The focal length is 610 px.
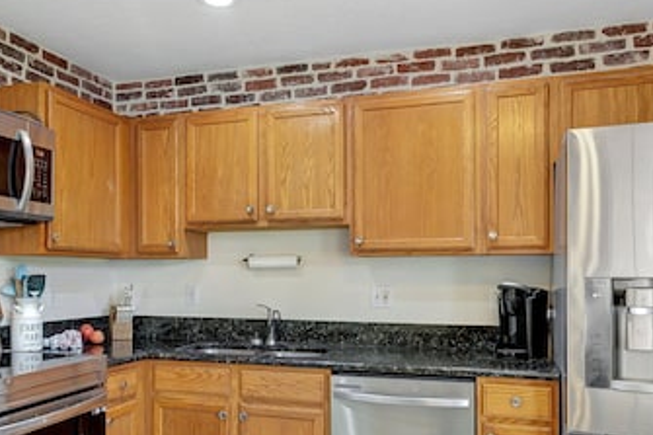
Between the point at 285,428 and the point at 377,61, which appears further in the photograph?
the point at 377,61

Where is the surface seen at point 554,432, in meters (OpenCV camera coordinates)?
(0.92, 0.87, 2.44)

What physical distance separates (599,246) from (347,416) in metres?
1.25

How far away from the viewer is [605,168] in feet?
7.43

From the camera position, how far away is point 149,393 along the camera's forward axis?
2.95m

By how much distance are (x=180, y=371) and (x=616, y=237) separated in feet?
6.63

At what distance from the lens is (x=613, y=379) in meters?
2.22

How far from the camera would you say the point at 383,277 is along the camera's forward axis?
3.28 metres

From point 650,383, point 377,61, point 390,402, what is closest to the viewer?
point 650,383

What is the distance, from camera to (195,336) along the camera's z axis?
11.6 feet

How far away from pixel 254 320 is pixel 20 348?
1255 mm

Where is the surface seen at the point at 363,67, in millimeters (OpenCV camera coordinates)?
(188, -781, 3275)

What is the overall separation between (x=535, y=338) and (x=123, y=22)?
7.85 feet

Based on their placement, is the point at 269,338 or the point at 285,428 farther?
the point at 269,338

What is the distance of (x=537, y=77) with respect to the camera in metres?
2.94

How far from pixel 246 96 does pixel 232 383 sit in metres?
1.60

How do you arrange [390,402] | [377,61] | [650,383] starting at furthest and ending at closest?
[377,61] → [390,402] → [650,383]

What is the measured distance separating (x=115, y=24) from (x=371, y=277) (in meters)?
1.79

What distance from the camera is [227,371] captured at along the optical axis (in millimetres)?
2855

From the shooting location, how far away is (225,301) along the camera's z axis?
355 cm

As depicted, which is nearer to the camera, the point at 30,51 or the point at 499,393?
the point at 499,393

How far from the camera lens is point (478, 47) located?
3125 millimetres

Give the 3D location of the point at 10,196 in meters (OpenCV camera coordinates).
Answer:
(-1.34, -0.09, 2.51)
